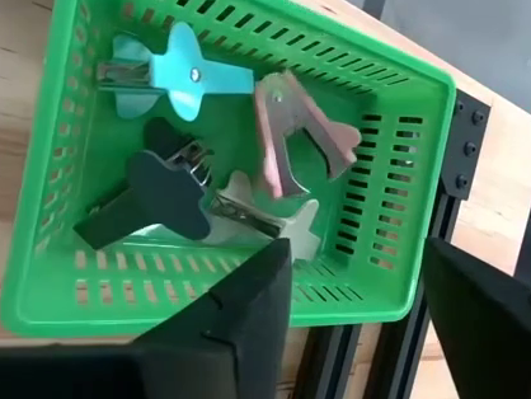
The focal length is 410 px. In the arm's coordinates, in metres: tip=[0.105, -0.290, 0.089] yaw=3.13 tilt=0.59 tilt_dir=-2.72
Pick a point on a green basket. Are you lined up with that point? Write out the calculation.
Green basket: pixel (48, 144)
Going straight down, the gripper lands at: (238, 201)
Gap right in the picture ≈ -0.070 m
Gap up in the picture ≈ 0.029 m
Picture right, in the arm's axes = (cos(yaw), sin(yaw)) = (cos(3.13), sin(3.13)) = (-1.000, 0.012)
Picture up, in the arm's axes = (-sin(yaw), cos(yaw)) = (-0.012, -1.000)
Move = gap right × picture right + gap up × picture up = -0.070 × (-1.000, 0.012) + 0.029 × (-0.012, -1.000) = (0.070, -0.030) m
New position = tip + move = (0.105, -0.290) + (0.070, -0.030) = (0.175, -0.320) m
Distance to move = √(0.070² + (-0.030)²) = 0.076 m
Lined up (within 0.02 m)? 0.076 ≥ 0.02, so no
